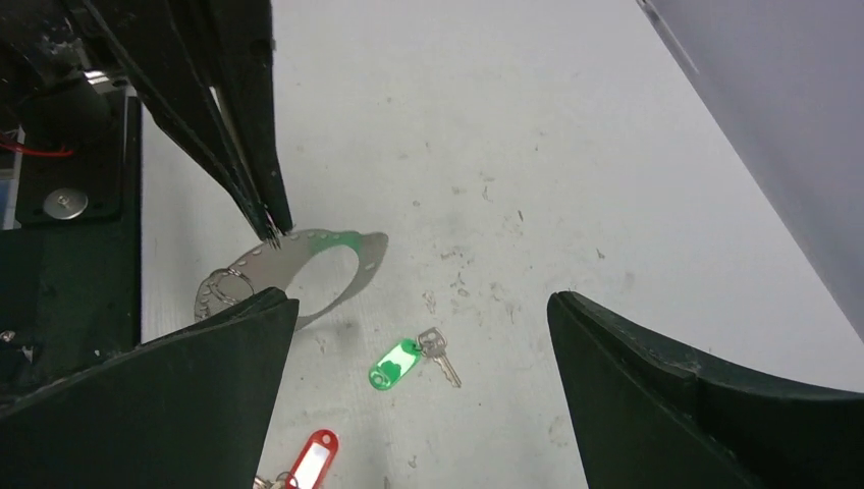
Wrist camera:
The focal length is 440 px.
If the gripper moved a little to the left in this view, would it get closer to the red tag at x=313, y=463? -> Yes
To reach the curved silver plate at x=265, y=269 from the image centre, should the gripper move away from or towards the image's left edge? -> Towards
